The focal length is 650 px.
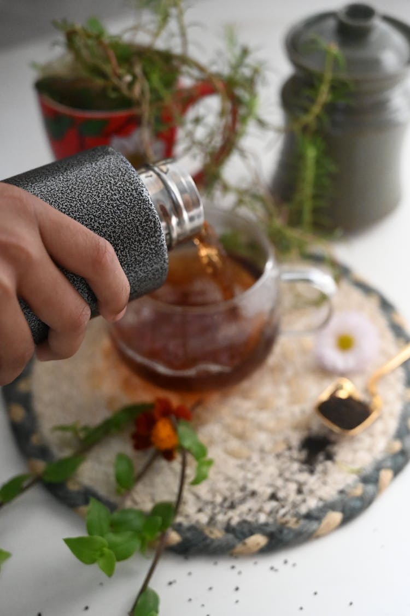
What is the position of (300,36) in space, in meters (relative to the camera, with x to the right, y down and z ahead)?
(0.08, -0.24, 0.57)

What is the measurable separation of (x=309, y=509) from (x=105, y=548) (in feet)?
0.47

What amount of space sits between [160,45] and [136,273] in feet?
1.80

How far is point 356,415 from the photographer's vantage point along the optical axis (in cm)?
49

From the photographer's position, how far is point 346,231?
66 centimetres

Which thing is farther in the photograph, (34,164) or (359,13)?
(34,164)

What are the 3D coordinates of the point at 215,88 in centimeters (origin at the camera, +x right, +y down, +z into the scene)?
(1, -18, 53)

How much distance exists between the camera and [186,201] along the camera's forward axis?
0.37 metres

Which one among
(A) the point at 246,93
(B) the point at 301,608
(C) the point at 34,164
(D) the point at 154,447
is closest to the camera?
(B) the point at 301,608

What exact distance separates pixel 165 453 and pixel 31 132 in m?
0.48

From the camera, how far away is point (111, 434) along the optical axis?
1.59 ft

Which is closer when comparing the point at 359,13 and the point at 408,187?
the point at 359,13

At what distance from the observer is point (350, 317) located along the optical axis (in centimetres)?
55

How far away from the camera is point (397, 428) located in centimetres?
49

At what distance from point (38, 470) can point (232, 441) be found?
14 centimetres

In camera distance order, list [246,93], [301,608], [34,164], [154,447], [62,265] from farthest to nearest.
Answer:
[34,164] > [246,93] > [154,447] > [301,608] > [62,265]

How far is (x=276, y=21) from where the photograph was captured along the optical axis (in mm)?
964

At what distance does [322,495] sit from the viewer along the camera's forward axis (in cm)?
45

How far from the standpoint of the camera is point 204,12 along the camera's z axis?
97 centimetres

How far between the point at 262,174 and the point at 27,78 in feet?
1.16

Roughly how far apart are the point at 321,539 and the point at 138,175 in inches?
10.6

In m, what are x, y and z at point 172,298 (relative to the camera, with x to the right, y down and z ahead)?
(-0.03, -0.01, 0.50)

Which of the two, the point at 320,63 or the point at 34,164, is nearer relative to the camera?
the point at 320,63
